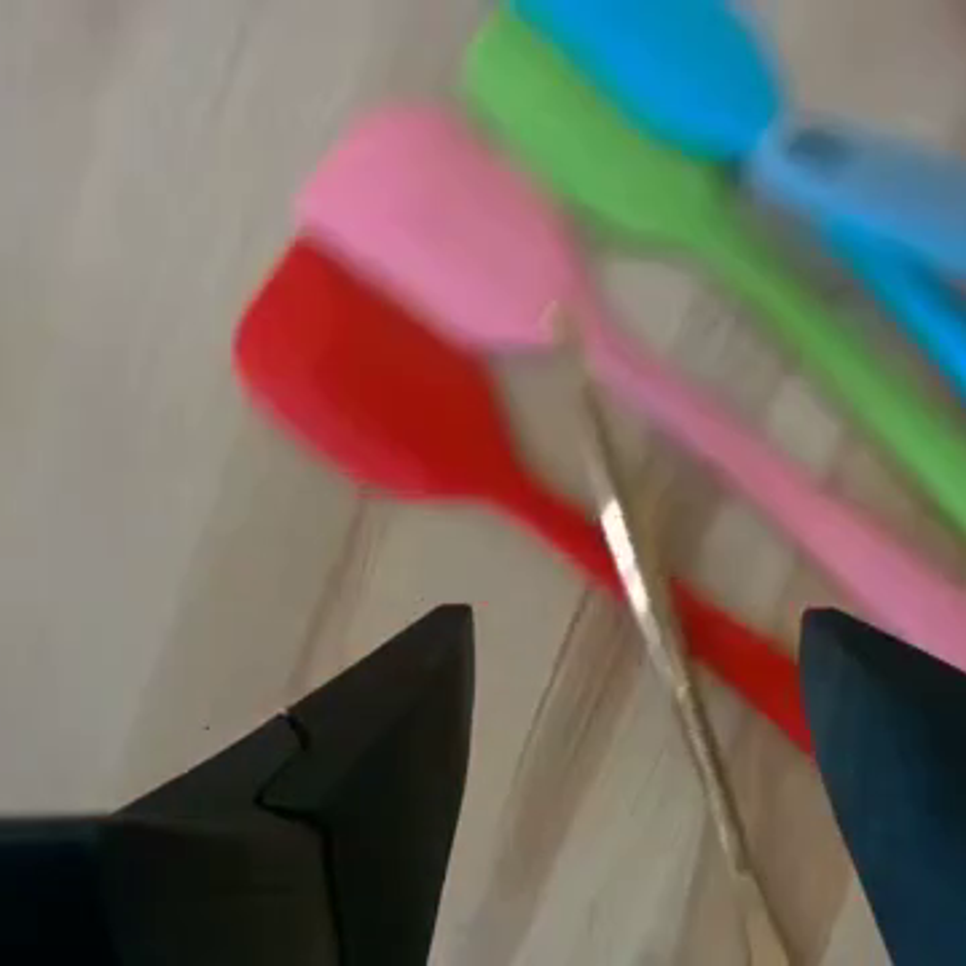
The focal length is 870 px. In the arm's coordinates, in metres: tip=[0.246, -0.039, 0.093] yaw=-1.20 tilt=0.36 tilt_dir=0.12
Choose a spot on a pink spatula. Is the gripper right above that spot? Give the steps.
Pink spatula: at (460, 245)
Going straight down, the gripper lands at: (568, 575)
Offset right in the picture ≈ -0.024 m
Offset up in the picture ≈ 0.073 m
Picture right, in the arm's axes = (cos(yaw), sin(yaw)) = (cos(-1.20), sin(-1.20)) = (0.362, -0.932)
Picture up, in the arm's axes = (-sin(yaw), cos(yaw)) = (0.932, 0.362)
Move = offset right × picture right + offset up × picture up = -0.024 × (0.362, -0.932) + 0.073 × (0.932, 0.362) = (0.059, 0.049) m
Target = tip + move = (0.246, -0.039) + (0.059, 0.049) = (0.305, 0.010) m
Distance to move = √(0.059² + 0.049²) = 0.077 m
Lined up (within 0.02 m)? 0.077 ≥ 0.02, so no
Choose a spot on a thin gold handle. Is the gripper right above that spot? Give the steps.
Thin gold handle: at (661, 658)
Going straight down, the gripper lands at: (568, 575)
Offset right in the picture ≈ 0.021 m
Offset up in the picture ≈ -0.020 m
Picture right, in the arm's axes = (cos(yaw), sin(yaw)) = (cos(-1.20), sin(-1.20)) = (0.362, -0.932)
Picture up, in the arm's axes = (-sin(yaw), cos(yaw)) = (0.932, 0.362)
Move = offset right × picture right + offset up × picture up = 0.021 × (0.362, -0.932) + (-0.020) × (0.932, 0.362) = (-0.011, -0.027) m
Target = tip + move = (0.246, -0.039) + (-0.011, -0.027) = (0.235, -0.066) m
Distance to move = √((-0.011)² + (-0.027)²) = 0.029 m
Lined up (within 0.02 m)? 0.029 ≥ 0.02, so no
